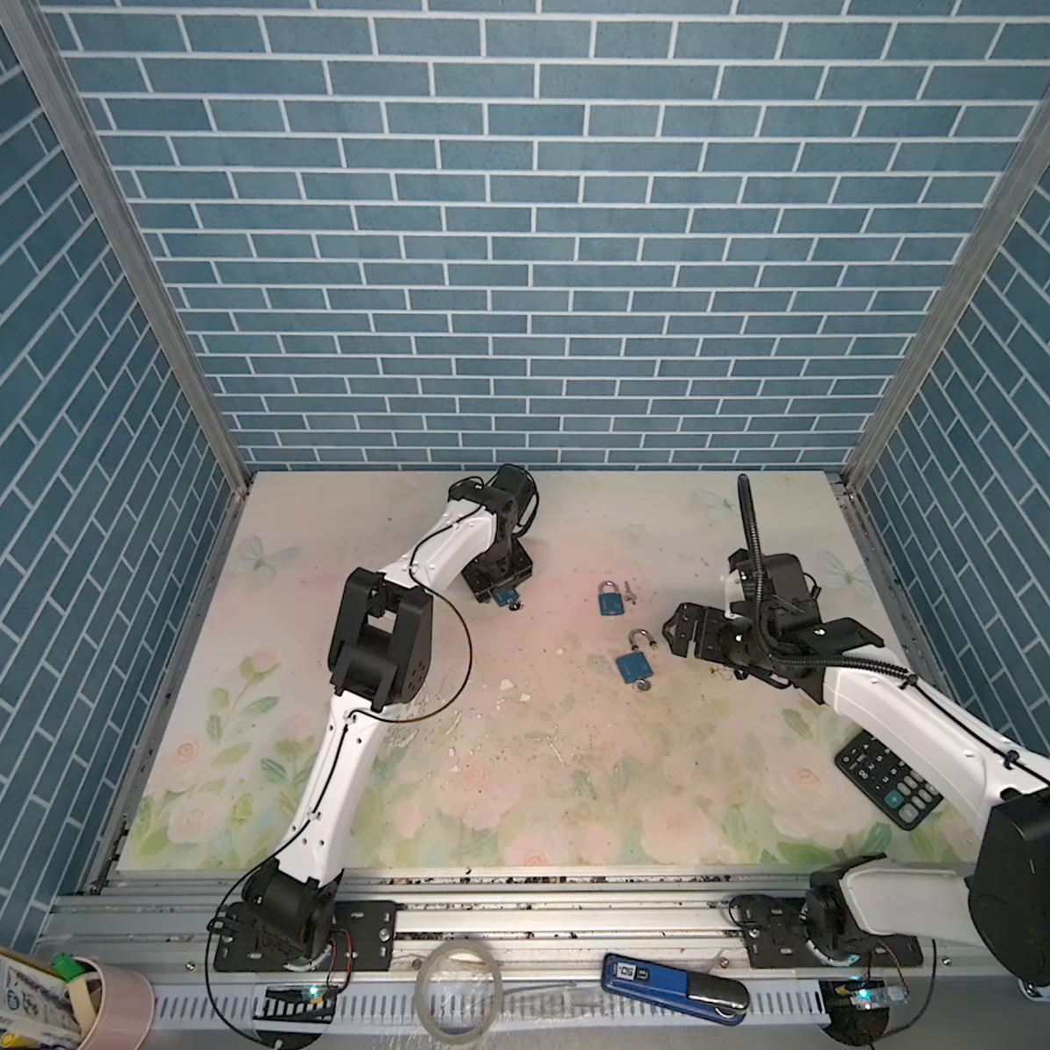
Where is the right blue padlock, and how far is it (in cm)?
(634, 667), 97.3 cm
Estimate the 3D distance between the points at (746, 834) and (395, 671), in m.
0.516
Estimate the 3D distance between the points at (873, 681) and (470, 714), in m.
0.551
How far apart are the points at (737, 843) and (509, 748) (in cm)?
31.9
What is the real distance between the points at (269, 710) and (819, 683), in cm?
73.9
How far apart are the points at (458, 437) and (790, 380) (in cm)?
59.7
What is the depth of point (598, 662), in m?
0.988
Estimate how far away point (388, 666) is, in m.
0.662
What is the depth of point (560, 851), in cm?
81.6
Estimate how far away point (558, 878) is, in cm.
82.2
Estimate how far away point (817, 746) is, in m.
0.907
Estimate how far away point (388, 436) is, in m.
1.200
